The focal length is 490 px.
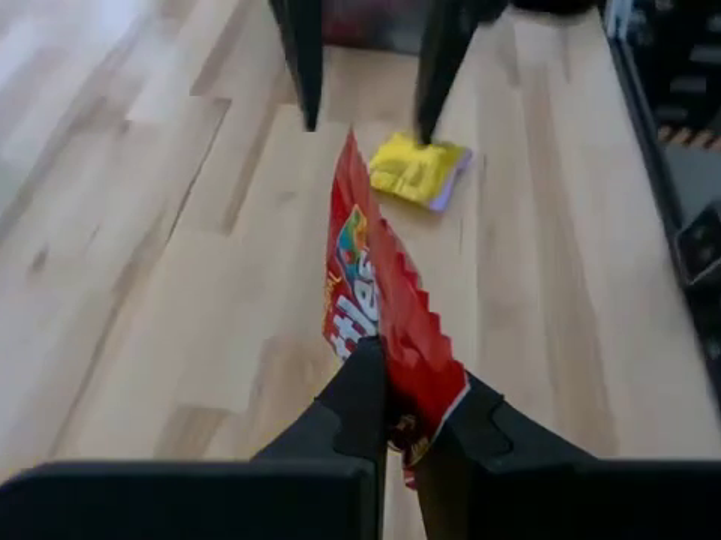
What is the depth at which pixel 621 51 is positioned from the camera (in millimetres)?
510

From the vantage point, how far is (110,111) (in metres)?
0.429

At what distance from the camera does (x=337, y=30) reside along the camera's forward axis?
48.7cm

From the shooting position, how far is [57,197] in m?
0.369

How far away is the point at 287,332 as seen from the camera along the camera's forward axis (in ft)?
1.015

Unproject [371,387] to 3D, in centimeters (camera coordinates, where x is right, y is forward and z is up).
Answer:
(0.2, 8.0, -1.9)

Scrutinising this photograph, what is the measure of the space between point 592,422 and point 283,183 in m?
0.271

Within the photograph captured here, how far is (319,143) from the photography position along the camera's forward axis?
16.29 inches

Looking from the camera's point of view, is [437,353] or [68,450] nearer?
[437,353]

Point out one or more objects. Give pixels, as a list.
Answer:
- shiny red candy packet [382,306]

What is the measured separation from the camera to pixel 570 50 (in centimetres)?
50.8

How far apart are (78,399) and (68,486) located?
0.953ft

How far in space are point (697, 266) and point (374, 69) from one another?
0.324 metres

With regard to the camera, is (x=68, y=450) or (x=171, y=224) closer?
(x=68, y=450)

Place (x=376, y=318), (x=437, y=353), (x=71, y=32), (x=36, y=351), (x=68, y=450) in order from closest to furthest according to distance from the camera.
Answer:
(x=437, y=353), (x=376, y=318), (x=68, y=450), (x=36, y=351), (x=71, y=32)

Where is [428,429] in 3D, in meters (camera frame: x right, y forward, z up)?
(0.011, 0.077, -0.025)

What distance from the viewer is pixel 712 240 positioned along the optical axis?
31.0cm

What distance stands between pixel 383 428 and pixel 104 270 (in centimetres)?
31.9
